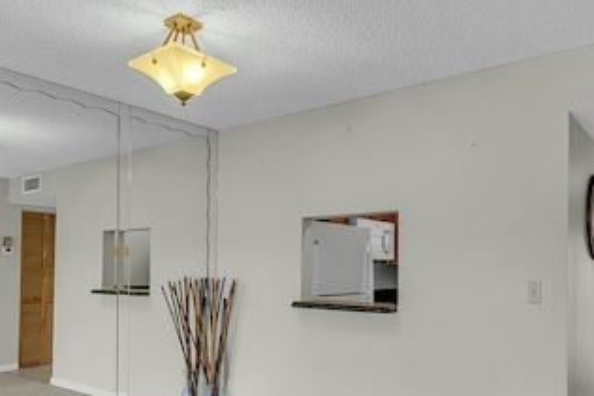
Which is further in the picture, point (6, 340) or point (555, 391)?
point (6, 340)

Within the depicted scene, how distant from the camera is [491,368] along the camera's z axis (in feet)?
8.73

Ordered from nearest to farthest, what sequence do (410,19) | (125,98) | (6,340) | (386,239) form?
(410,19) → (6,340) → (125,98) → (386,239)

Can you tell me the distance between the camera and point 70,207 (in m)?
3.45

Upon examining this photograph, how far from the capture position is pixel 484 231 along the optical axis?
9.19 feet

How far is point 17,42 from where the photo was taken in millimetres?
2769

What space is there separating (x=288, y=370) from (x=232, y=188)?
141cm

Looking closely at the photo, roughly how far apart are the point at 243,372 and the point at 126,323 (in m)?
0.89

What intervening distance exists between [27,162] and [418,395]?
2618mm

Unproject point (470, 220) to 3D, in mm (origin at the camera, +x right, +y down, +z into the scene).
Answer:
(950, 132, 2857)

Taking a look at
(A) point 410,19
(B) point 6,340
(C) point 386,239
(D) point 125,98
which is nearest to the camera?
(A) point 410,19

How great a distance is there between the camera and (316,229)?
3692 mm

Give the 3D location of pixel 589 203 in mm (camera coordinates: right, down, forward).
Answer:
(1649, 39, 2933)

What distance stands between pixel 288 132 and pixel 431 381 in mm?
1928

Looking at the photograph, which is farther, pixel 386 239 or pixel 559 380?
pixel 386 239

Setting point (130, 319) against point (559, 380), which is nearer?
point (559, 380)

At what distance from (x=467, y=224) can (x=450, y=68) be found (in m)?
0.83

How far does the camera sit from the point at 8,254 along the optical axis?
10.3 feet

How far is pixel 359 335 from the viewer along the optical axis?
3.22 metres

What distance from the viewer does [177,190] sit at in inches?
158

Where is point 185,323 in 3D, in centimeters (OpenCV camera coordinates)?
(-82, 95, 390)

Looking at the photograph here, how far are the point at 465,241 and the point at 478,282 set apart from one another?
0.24 meters

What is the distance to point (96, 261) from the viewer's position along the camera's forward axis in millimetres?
3568
